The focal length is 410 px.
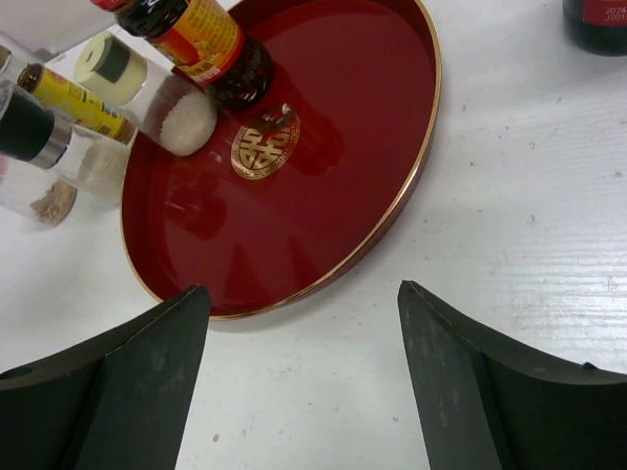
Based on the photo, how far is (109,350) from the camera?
0.281 feet

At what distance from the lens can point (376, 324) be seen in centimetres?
24.3

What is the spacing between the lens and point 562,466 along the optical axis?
0.056m

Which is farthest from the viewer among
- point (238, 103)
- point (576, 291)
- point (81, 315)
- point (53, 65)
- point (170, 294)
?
point (53, 65)

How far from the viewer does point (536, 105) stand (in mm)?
236

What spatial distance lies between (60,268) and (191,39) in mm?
303

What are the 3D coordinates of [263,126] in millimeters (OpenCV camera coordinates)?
(-42, -91, 347)

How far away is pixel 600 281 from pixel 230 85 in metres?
0.289

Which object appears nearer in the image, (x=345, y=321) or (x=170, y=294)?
(x=345, y=321)

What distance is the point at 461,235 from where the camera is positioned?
0.234 meters

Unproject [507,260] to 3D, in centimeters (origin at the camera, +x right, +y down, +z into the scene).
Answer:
(10.3, 1.4, 21.7)

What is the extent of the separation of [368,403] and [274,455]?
0.230 feet

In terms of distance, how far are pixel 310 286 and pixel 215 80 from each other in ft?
0.633

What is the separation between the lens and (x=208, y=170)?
366 mm

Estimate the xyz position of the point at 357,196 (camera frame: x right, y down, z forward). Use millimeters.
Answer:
(29, -25, 274)

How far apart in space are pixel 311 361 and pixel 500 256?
0.128 meters

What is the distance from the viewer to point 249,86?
1.132ft

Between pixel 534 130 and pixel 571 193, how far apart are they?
44mm

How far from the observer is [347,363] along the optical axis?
0.245 metres

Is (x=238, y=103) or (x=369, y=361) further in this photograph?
(x=238, y=103)

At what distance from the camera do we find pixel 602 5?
198 mm

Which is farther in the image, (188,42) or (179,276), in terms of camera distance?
(179,276)

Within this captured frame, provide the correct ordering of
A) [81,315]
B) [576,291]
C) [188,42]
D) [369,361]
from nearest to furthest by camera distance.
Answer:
[576,291] → [369,361] → [188,42] → [81,315]
